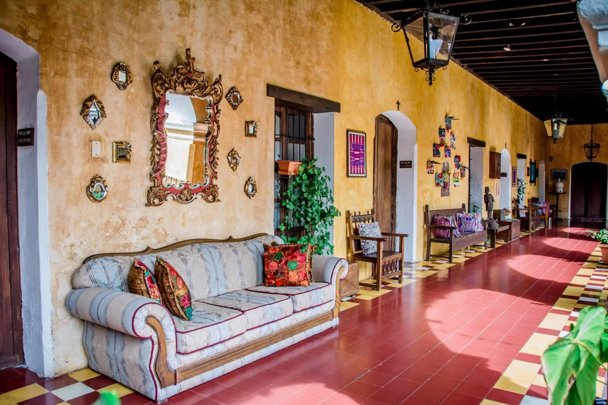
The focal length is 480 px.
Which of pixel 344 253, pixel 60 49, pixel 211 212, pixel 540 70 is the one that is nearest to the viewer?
pixel 60 49

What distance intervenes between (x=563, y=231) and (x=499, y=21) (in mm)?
9371

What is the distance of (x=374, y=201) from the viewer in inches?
308

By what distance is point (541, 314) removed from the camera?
5215 millimetres

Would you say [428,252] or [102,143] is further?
[428,252]

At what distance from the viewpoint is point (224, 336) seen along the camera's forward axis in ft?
11.4

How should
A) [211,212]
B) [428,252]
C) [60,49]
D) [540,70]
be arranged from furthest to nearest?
1. [540,70]
2. [428,252]
3. [211,212]
4. [60,49]

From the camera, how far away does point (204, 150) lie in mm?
4512

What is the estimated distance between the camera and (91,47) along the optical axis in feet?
11.9

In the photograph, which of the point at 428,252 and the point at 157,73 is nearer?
the point at 157,73

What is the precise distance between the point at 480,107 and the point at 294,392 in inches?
396

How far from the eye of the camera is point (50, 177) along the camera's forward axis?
3.42 meters

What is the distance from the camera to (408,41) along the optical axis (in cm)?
514

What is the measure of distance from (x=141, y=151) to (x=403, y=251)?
4.61 meters

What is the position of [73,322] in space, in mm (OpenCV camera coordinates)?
(-1741, 904, 3584)

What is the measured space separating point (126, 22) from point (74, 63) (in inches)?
23.4

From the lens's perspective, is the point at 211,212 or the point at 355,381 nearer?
the point at 355,381

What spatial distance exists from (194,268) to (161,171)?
0.89 meters

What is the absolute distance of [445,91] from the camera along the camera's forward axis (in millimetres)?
9516

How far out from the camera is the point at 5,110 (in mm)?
3547

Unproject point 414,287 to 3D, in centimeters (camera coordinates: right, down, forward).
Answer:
(152, 117, 652)

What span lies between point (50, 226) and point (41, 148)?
0.56 meters

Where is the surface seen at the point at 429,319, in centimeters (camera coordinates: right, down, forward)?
(133, 124, 505)
